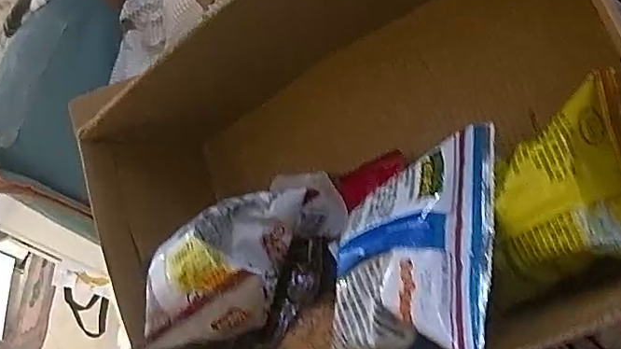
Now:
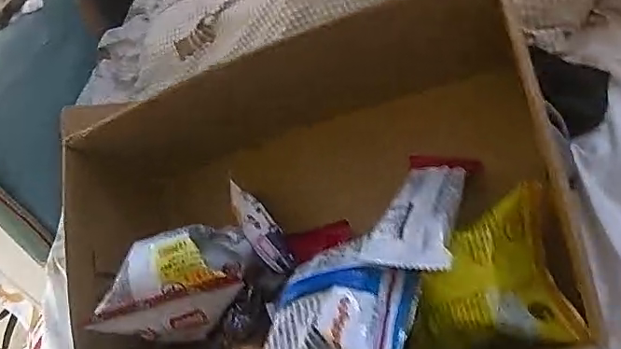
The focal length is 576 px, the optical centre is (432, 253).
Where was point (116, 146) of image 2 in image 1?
[134, 126]
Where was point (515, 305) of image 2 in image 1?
[608, 221]
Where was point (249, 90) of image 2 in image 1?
[258, 30]
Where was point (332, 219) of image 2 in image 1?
[383, 150]
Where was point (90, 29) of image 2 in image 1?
[110, 4]
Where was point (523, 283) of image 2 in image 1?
[614, 193]
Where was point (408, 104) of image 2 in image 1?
[445, 5]
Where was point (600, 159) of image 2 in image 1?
out of view
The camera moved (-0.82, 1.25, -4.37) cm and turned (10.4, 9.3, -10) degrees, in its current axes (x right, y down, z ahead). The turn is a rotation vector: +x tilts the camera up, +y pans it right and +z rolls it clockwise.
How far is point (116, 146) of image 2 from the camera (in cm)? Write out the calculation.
In image 1: (134, 126)
Lens distortion: too large to triangulate
Depth by eye ≈ 32.3 cm
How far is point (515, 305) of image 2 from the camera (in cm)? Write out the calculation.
In image 1: (608, 221)
Lens distortion: small
With the camera's turn undone = (608, 221) rotated by (-10.4, -9.3, 10) degrees = (505, 347)
Parallax in y = 347 - 305 = 42 px
Pixels from centre = 347 - 253 = 94 px
Depth = (focal length * move down - pixels from centre * move ahead) / parallax = (576 * 1.25 - 94 * (-4.37)) / 42 = (720 - (-410.78)) / 42 = 1130.78 / 42 = 26.9 cm
